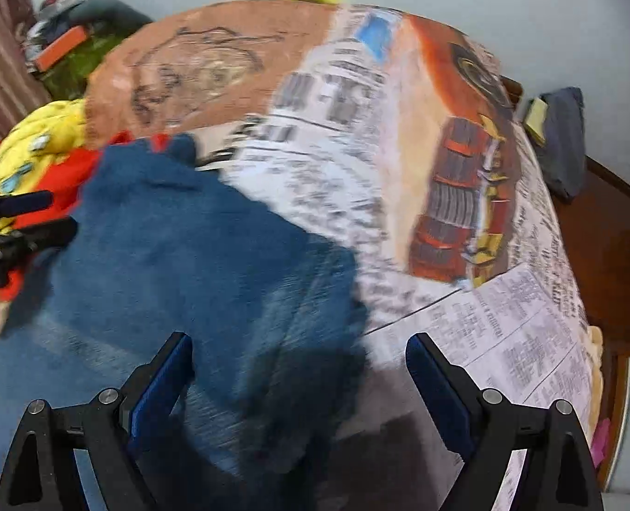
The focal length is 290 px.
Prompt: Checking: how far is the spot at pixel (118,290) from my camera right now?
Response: roughly 11.7 centimeters

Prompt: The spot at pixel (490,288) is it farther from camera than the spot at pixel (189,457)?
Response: yes

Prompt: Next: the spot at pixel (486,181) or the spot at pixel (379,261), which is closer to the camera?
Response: the spot at pixel (379,261)

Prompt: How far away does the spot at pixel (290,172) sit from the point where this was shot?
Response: roughly 21.5 centimeters

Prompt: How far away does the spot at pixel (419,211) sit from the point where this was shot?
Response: roughly 23.7 centimeters

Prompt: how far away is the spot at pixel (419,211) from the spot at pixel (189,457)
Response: roughly 23.8 centimeters

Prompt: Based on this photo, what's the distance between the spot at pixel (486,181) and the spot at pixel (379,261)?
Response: roughly 18.6 centimeters

